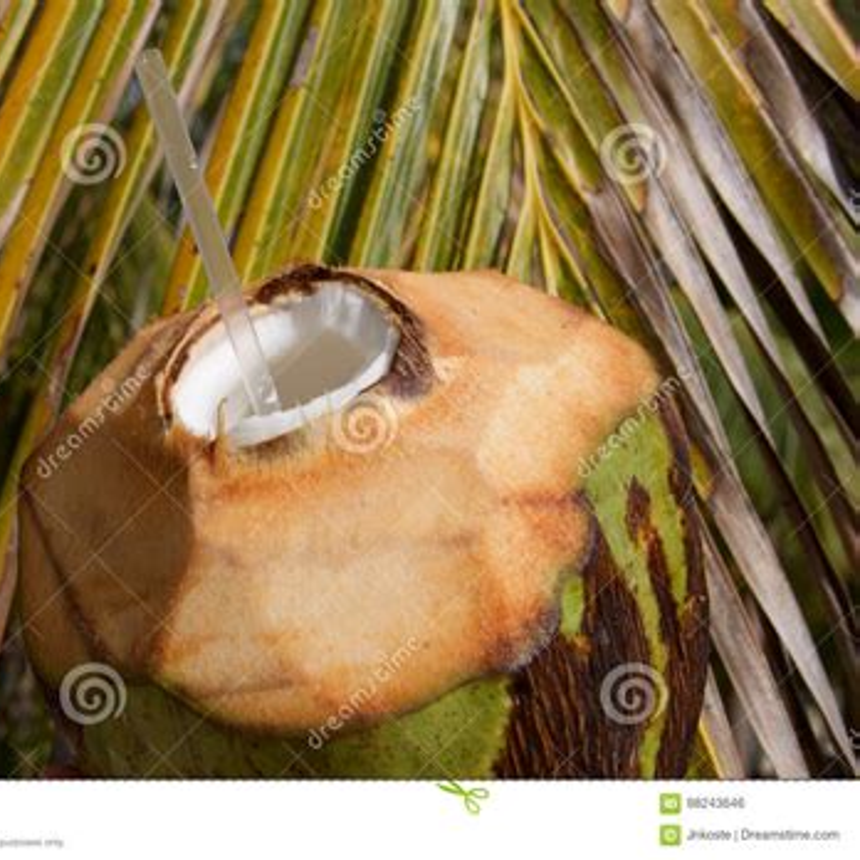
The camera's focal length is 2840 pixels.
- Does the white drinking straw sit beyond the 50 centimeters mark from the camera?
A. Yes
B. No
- A
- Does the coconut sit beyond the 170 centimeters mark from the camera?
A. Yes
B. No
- B
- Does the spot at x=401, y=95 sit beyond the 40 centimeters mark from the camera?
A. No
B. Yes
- B
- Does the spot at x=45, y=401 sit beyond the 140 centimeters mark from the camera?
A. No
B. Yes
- A
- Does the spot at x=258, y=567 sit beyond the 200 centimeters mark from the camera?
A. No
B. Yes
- A
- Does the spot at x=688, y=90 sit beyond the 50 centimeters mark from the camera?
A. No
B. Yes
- B
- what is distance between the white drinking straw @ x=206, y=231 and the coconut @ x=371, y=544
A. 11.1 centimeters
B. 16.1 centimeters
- A
